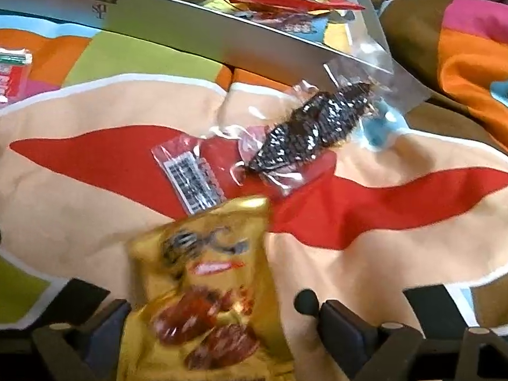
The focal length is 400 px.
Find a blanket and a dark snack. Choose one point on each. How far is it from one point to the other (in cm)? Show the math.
Blanket: pixel (484, 197), depth ≈ 17.3 cm
Dark snack: pixel (328, 117), depth ≈ 19.3 cm
Difference in the image plane ≈ 8.9 cm
Depth difference = 19.3 − 17.3 = 2.0 cm
Total distance = √(difference in the image plane² + depth difference²) = √(8.9² + 2.0²) = 9.1 cm
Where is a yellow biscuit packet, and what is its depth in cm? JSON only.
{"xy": [206, 347], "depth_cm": 13.5}
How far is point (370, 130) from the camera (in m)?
0.239
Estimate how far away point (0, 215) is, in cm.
16.1
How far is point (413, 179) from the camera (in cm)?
20.4
